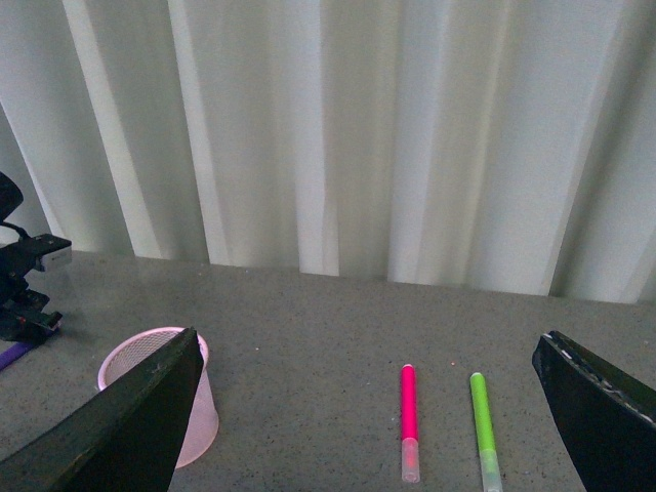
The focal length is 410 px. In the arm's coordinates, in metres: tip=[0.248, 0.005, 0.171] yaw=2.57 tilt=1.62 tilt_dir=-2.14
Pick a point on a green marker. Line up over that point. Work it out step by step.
Green marker: pixel (490, 474)
Going straight down, the gripper lands: below the picture
Error right in the picture ≈ 0.126 m
Error up in the picture ≈ 0.148 m
Picture right, in the arm's axes = (cos(yaw), sin(yaw)) = (cos(2.57), sin(2.57)) = (-0.841, 0.541)
Picture up, in the arm's axes = (-sin(yaw), cos(yaw)) = (-0.541, -0.841)
Move = error right · picture right + error up · picture up = 0.126 · (-0.841, 0.541) + 0.148 · (-0.541, -0.841) = (-0.186, -0.056) m
Goal = tip + move = (0.248, 0.005) + (-0.186, -0.056) = (0.062, -0.051) m
Length of the move = √((-0.186)² + (-0.056)²) = 0.194 m
Already lined up (within 0.02 m)? 0.194 ≥ 0.02, so no
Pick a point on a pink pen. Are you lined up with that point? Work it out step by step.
Pink pen: pixel (408, 394)
Going straight down, the gripper lands: below the picture
Error right in the picture ≈ 0.068 m
Error up in the picture ≈ 0.238 m
Picture right, in the arm's axes = (cos(yaw), sin(yaw)) = (cos(2.57), sin(2.57)) = (-0.841, 0.541)
Picture up, in the arm's axes = (-sin(yaw), cos(yaw)) = (-0.541, -0.841)
Move = error right · picture right + error up · picture up = 0.068 · (-0.841, 0.541) + 0.238 · (-0.541, -0.841) = (-0.186, -0.163) m
Goal = tip + move = (0.248, 0.005) + (-0.186, -0.163) = (0.062, -0.158) m
Length of the move = √((-0.186)² + (-0.163)²) = 0.247 m
Lined up (within 0.02 m)? 0.247 ≥ 0.02, so no
